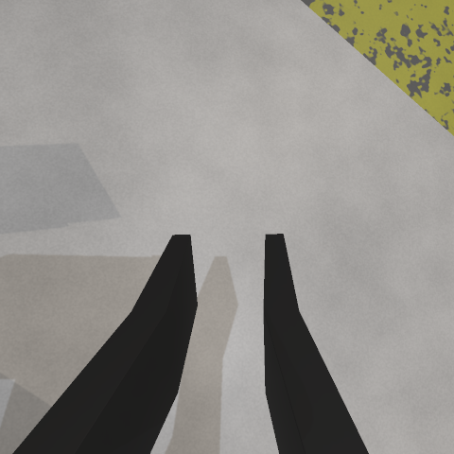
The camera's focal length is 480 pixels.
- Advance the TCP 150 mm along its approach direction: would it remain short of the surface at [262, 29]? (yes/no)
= No.
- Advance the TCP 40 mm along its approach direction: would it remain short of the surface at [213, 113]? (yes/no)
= Yes.
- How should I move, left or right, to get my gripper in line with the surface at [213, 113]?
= left
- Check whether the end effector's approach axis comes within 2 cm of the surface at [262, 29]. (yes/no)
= No.
